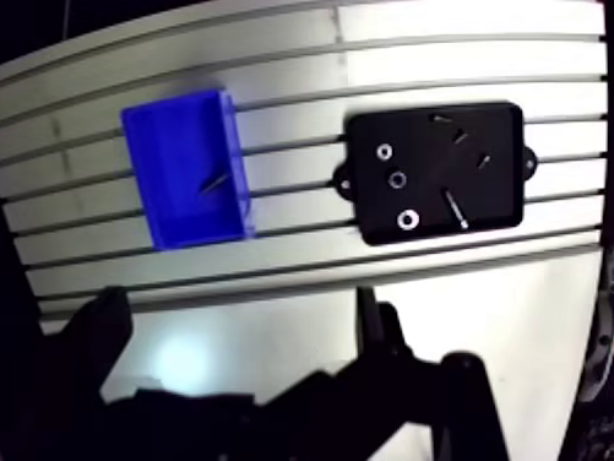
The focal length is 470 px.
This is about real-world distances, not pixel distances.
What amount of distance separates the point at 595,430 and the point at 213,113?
221.5cm

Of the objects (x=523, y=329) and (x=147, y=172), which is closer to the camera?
(x=147, y=172)

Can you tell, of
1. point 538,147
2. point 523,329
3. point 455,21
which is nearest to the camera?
point 455,21

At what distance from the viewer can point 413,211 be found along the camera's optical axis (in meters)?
0.54

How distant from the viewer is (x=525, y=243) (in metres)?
0.56

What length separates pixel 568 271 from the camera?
0.56 metres

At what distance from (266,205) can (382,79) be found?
194 millimetres

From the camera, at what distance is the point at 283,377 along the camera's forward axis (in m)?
0.62

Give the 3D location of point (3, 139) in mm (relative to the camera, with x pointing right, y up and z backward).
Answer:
(-393, 120, -507)

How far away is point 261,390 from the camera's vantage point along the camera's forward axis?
2.056 feet

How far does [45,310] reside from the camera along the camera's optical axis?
0.60 meters

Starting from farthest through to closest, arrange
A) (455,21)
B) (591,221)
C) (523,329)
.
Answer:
(523,329) → (591,221) → (455,21)

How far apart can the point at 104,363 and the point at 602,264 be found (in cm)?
64.8

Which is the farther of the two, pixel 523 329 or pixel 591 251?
pixel 523 329

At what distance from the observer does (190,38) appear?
46.8 centimetres

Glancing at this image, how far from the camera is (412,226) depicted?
0.54 meters

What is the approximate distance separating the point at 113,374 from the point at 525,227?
1.976 feet

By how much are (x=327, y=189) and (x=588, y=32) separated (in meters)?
0.37

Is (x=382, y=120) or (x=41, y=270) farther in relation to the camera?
(x=41, y=270)

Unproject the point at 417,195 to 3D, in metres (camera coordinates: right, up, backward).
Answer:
(0.126, 0.040, -0.528)

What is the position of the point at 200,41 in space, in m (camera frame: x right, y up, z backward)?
(-0.116, 0.205, -0.470)

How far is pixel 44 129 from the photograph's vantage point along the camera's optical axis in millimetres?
505

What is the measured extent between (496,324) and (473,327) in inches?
1.33
